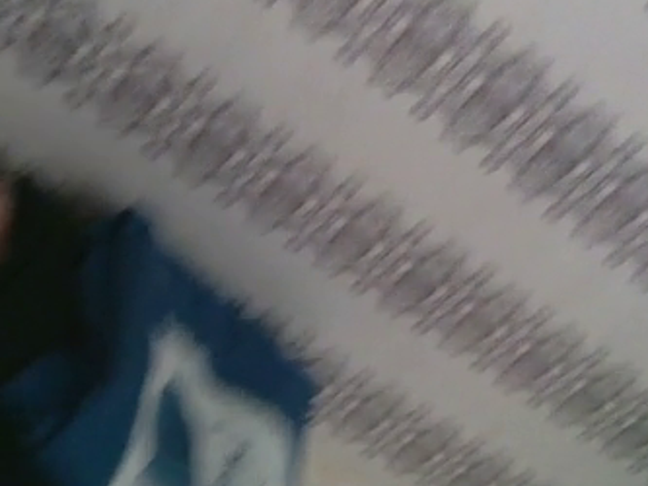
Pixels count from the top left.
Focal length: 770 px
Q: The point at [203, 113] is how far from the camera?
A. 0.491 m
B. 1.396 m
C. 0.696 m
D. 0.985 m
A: A.
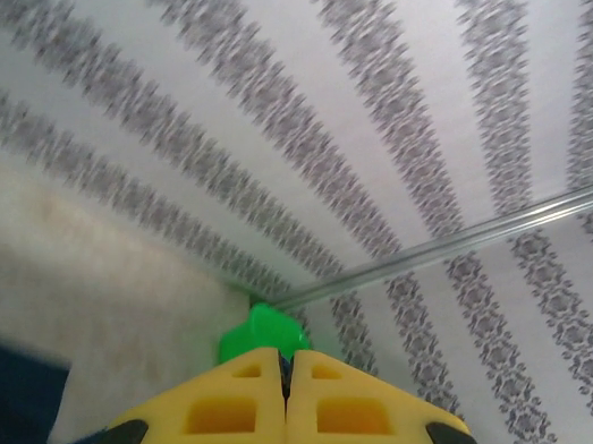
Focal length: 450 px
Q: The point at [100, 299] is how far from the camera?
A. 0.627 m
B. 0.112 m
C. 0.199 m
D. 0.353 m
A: A.
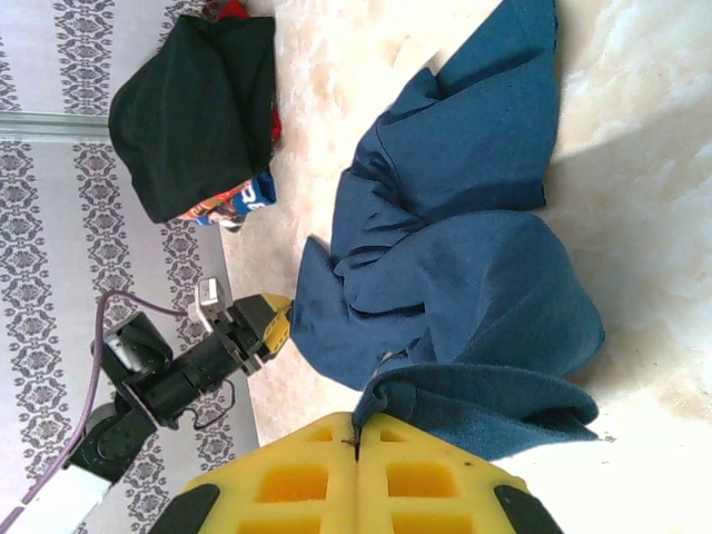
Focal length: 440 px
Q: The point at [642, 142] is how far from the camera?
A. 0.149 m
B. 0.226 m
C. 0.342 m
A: B.
